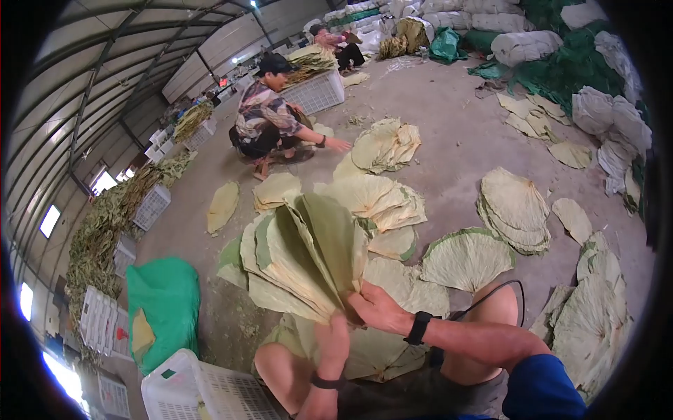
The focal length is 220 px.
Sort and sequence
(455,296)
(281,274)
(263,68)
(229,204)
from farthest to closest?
(229,204) → (263,68) → (455,296) → (281,274)

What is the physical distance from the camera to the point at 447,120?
3.914 feet

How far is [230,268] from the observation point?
0.914ft

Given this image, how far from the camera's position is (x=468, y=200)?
85.6 cm

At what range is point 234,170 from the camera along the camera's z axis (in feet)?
6.686

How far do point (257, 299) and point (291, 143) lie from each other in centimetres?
135.5

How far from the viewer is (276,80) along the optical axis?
3.742ft

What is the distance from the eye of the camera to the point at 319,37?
2156 mm

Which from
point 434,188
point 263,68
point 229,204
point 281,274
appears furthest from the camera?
point 229,204

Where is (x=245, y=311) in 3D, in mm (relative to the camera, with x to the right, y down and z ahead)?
(-481, 617, 994)

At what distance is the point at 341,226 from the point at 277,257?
106 millimetres

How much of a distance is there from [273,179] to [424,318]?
1468mm

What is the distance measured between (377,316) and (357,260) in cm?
9.7

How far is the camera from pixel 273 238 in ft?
1.058

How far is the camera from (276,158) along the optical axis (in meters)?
1.653

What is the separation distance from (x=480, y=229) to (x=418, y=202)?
1.015ft

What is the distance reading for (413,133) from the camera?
126.0 centimetres

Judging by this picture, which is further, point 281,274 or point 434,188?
point 434,188

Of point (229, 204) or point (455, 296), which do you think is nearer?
point (455, 296)

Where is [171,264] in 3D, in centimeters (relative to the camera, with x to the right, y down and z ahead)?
(-115.8, 47.0, 116.8)

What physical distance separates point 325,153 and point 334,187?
1.336 feet

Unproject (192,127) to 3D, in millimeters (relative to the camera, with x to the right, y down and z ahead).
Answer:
(-2696, -1378, 3323)
